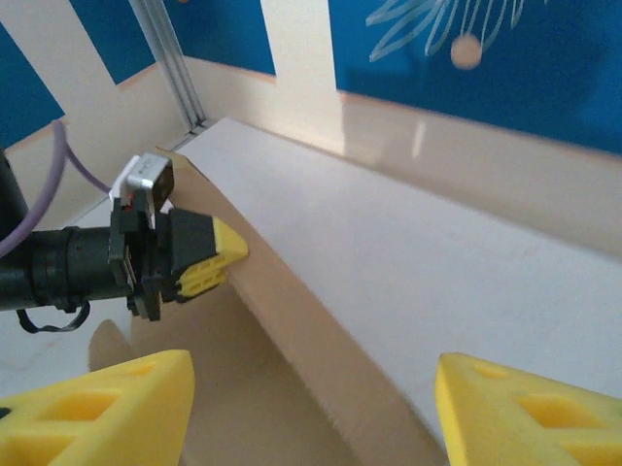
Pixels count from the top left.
- how far forward along the gripper's pointing direction is the cardboard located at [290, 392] relative to the finger tips
Measure in centimeters. Format: JSON
- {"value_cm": 22.7}
- Which direction along the image's vertical axis must the gripper shift to point at the cardboard? Format: JSON
- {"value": "down"}
- What lateral offset do the fingertips have to make up to be aligned with the cardboard? Measure in centimeters. Format: JSON Use signs: + is right.
- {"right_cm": -2.5}
